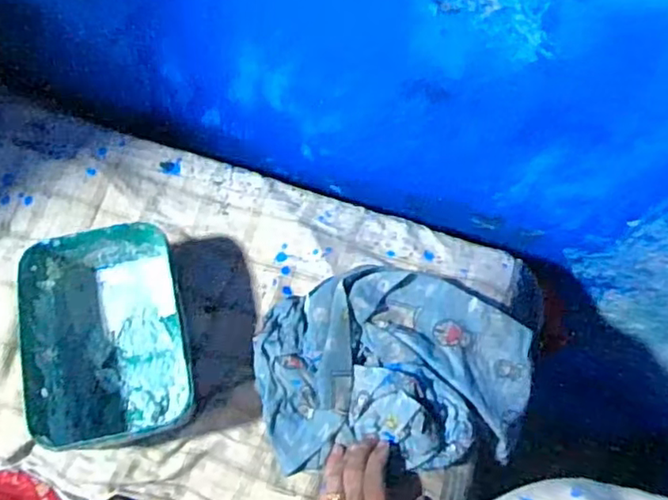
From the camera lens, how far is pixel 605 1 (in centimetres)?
46.3

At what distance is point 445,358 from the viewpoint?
626mm

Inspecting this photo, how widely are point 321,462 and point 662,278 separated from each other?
0.458m

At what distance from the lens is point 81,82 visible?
720 millimetres

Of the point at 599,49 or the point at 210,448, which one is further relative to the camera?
the point at 210,448

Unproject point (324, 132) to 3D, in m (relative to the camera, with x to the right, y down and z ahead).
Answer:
(-0.011, -0.136, 0.735)

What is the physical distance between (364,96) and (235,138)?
0.612 feet

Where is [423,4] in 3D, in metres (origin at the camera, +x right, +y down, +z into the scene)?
(0.074, -0.203, 0.522)

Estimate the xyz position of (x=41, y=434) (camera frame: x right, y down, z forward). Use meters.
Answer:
(-0.257, 0.162, 0.556)

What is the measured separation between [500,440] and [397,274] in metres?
0.193

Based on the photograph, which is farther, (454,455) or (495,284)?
(495,284)

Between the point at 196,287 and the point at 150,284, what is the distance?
0.052m

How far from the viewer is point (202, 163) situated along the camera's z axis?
2.454 feet

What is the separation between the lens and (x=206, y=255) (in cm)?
67.6

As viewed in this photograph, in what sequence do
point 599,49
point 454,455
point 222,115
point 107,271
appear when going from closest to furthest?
point 599,49 → point 454,455 → point 107,271 → point 222,115

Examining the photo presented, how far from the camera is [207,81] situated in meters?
0.720

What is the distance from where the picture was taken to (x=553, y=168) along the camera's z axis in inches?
26.31

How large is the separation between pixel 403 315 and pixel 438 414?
0.104 m

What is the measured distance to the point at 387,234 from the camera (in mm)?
710

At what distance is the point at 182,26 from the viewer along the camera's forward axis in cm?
65.9

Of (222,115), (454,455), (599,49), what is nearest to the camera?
(599,49)

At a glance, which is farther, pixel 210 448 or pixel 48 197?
pixel 48 197

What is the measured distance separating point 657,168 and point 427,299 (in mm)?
255
